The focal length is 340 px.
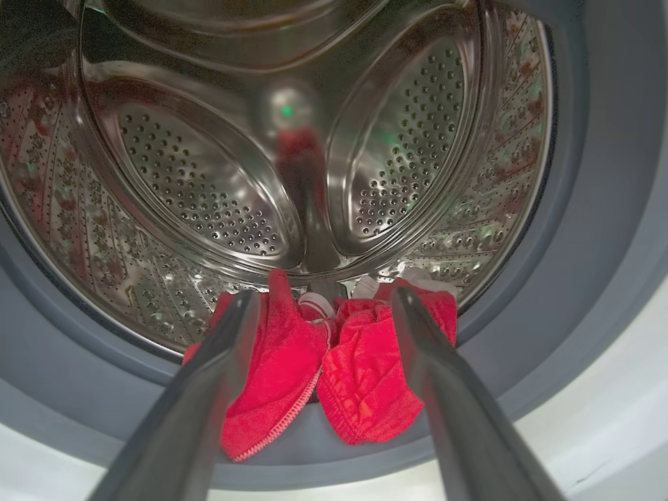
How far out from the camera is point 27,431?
6.71 inches

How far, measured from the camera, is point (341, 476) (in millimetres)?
203

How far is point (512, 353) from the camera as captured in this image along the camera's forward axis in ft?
0.654

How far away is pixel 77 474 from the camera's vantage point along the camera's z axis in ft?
0.607

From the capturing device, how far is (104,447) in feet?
0.590

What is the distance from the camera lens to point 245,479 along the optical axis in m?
0.197
